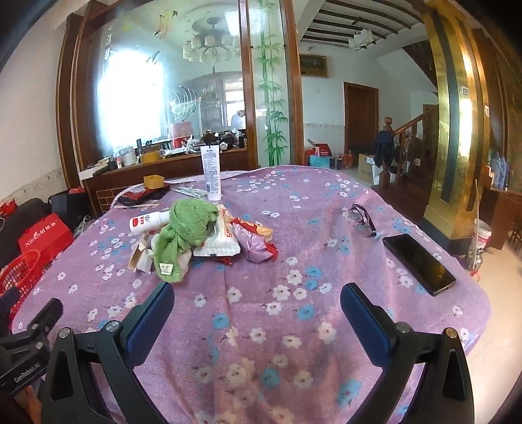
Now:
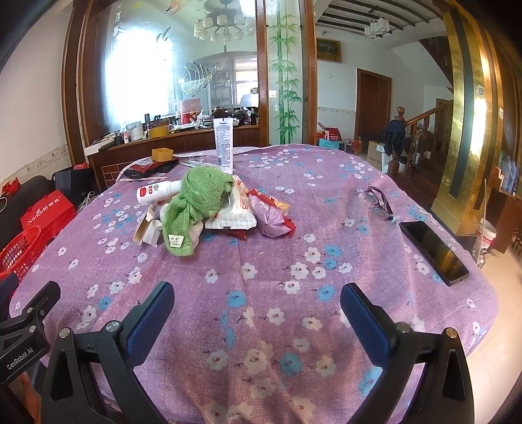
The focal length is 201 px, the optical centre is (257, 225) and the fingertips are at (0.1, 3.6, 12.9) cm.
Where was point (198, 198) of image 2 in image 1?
[184, 229]
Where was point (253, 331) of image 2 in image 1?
[234, 349]
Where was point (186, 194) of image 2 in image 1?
[174, 225]
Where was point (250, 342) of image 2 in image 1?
[231, 358]
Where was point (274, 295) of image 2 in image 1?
[256, 316]
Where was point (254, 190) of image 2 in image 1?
[237, 219]
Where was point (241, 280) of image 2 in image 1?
[225, 303]
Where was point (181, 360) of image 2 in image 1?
[173, 375]
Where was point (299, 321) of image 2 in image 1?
[279, 339]
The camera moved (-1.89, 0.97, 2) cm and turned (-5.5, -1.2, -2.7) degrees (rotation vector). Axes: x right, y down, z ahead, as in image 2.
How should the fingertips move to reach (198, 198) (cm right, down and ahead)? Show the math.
Same point in image 1: (184, 229)
Lens distortion: small
With the camera's turn undone = (184, 229) rotated by (5.5, 1.2, 2.7) degrees = (189, 206)
Parallax in x = 189 - 198 = -9 px, too small to triangulate
Depth by eye: about 24.4 cm
Right of the camera: about -7.5 cm
Down from the camera: about -3.4 cm
Offset = (right, down, depth) - fingertips = (-7.5, -3.4, 24.4) - (0.1, 3.6, 12.9) = (-7.6, -7.0, 11.5) cm
Is that point where the fingertips would close? no
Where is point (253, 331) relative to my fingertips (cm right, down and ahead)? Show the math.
Same point in image 1: (234, 349)
Lens distortion: too large to triangulate
Depth by eye: about 14.8 cm
Right of the camera: about -0.4 cm
Down from the camera: about 8.7 cm
Offset = (right, down, depth) - fingertips = (-0.4, 8.7, 14.8) - (0.1, 3.6, 12.9) = (-0.5, 5.1, 1.9) cm
Is that point where the fingertips would close? no
